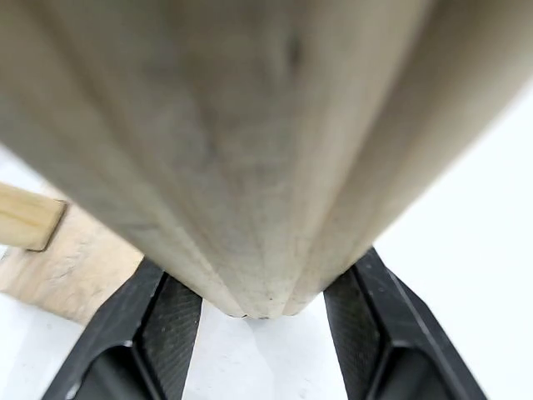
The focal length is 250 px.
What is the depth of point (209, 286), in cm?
7.2
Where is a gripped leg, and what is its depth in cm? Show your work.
Pixel: (251, 150)
Edge pixels: (22, 159), (454, 159)
Size in the image = 454 - 22 = 432 px
Real size ≈ 6.7 cm
Depth = focal length * real size / size in the image = 250 * 6.7 / 432 = 3.9 cm
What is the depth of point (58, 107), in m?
0.03
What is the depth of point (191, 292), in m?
0.08
